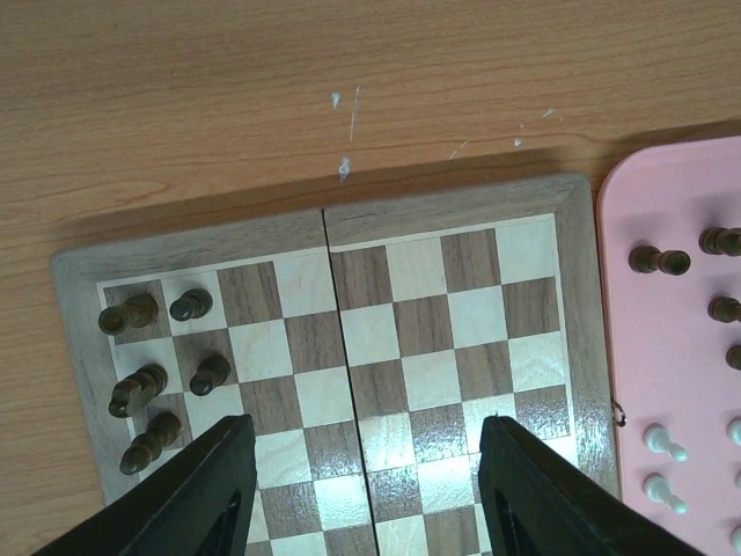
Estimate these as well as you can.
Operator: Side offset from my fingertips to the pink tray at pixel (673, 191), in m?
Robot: 0.180 m to the right
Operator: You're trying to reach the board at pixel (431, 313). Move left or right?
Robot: right
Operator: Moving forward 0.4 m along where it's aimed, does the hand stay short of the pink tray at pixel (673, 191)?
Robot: no
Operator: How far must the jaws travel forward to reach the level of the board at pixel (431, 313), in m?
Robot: 0.141 m
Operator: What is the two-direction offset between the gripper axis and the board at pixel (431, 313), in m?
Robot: 0.033 m to the right, then 0.047 m down
